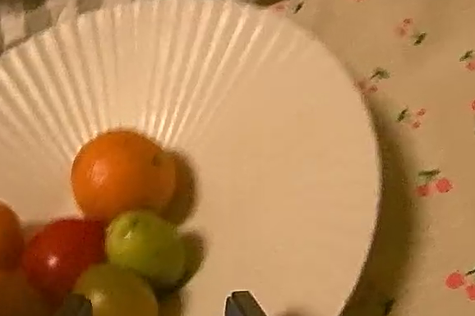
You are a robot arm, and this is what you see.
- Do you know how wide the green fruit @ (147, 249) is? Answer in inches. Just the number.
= 0.8
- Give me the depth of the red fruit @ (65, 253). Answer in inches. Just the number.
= 8.9
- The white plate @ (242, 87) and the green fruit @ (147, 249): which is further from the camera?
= white plate
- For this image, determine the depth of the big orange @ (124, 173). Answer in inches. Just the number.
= 9.2
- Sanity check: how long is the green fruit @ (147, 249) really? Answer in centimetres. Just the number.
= 3.3
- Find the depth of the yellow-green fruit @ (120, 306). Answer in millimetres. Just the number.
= 203
